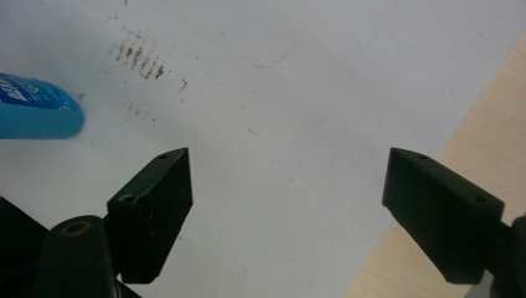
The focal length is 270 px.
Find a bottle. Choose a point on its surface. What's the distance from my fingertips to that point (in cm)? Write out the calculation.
Where the fingertips would meet: pixel (283, 164), depth ≈ 11.2 cm
Bottle: pixel (37, 114), depth ≈ 26.1 cm
Forward = object depth − fingertip depth = 26.1 − 11.2 = 14.9 cm
Right of the fingertips ≈ -22.8 cm
Down from the fingertips ≈ -4.0 cm
Total distance = √(forward² + right² + down²) = √(14.9² + (-22.8)² + (-4.0)²) = 27.5 cm
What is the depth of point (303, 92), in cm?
29.7
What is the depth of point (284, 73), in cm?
29.9
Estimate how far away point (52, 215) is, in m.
0.329
